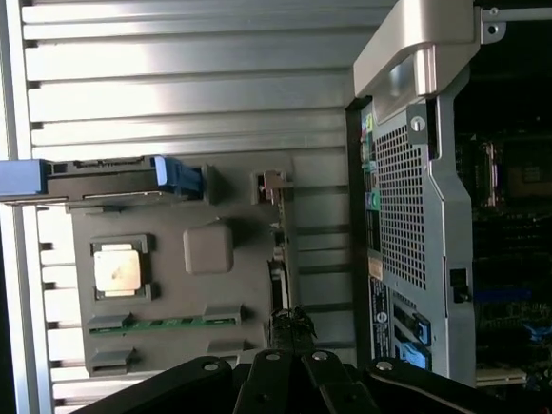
I'm trying to tell which is farther from the camera, the gpu at (275, 258) or point (495, 210).
point (495, 210)
How do point (55, 171) and point (273, 382) compare, which is closer to the camera?
point (273, 382)
Point (108, 167) is how far from the camera? A rough figure will do.
about 9 in
What distance separates point (33, 272) from the camera? A rough figure will do.
about 14 in
